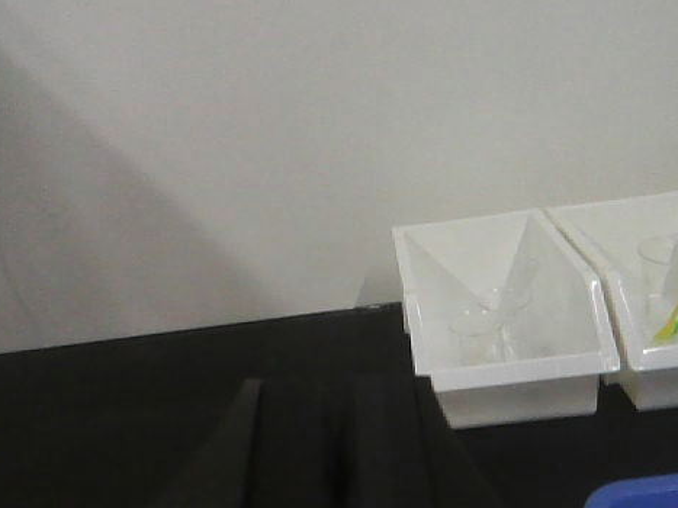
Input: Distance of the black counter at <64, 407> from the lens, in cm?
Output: 73.5 cm
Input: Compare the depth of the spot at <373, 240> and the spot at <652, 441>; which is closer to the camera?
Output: The spot at <652, 441>
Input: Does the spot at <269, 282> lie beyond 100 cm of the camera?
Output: No
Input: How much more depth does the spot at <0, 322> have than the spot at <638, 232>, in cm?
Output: 12.8 cm
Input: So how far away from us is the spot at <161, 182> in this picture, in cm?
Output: 80.4 cm
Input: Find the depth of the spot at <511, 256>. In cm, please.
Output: 75.5 cm
